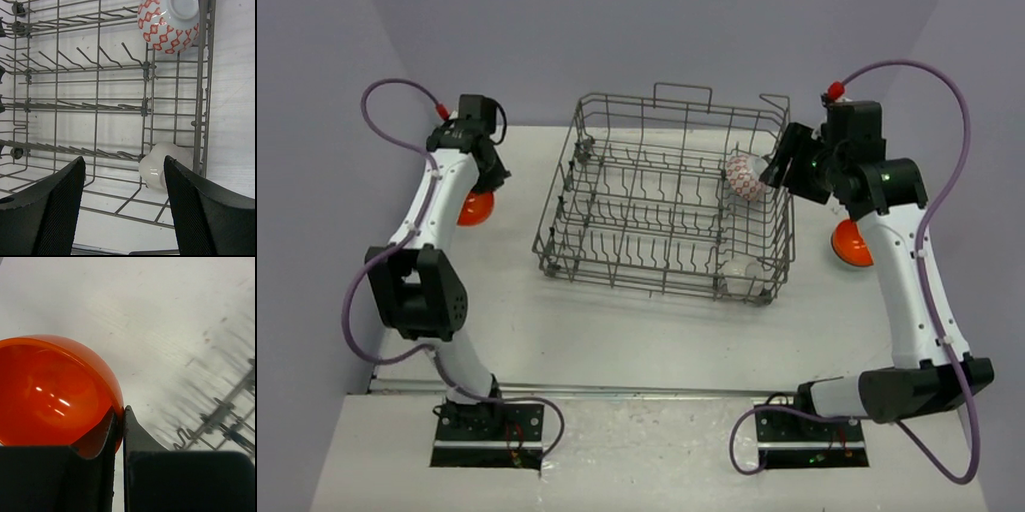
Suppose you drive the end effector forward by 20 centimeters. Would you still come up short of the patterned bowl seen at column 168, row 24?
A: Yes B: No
A
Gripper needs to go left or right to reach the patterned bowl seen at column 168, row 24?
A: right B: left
A
